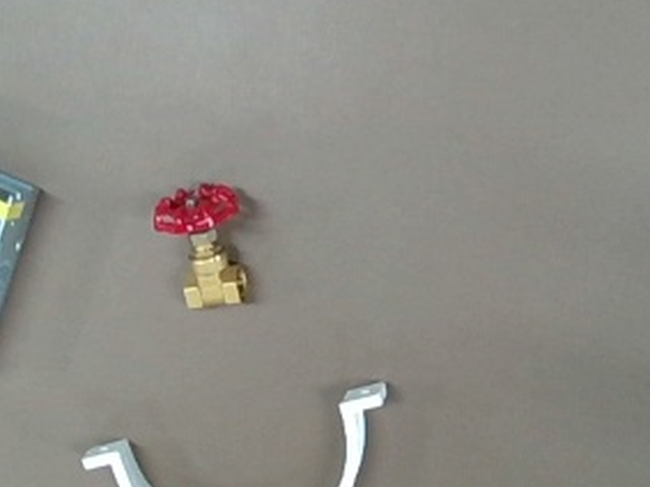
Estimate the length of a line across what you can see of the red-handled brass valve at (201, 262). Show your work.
Actual size ≈ 7.2 cm
Edges: (193, 190), (207, 306)
Size in pixels = √((207 − 193)² + (306 − 190)²) = 117 px
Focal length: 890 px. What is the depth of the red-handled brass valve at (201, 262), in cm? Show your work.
Distance from the camera = focal length × actual size / size in pixels = 890 × 7.2 / 117 = 54.8 cm
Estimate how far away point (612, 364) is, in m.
0.536
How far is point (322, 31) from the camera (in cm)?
53.3
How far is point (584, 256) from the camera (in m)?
0.530
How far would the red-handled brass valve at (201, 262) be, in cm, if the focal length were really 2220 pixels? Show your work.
Distance from the camera = focal length × actual size / size in pixels = 2220 × 7.2 / 117 = 136.6 cm
